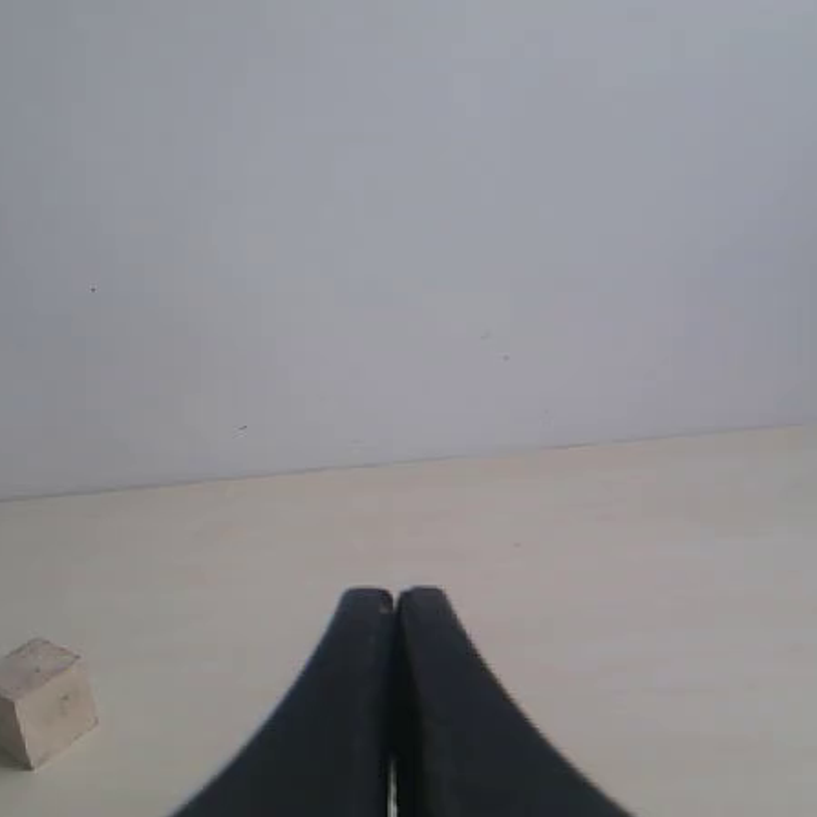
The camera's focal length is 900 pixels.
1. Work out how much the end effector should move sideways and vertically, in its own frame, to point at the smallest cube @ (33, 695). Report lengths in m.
left 0.162 metres, down 0.202 metres
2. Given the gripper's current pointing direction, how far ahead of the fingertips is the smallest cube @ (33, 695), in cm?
about 24.8 centimetres
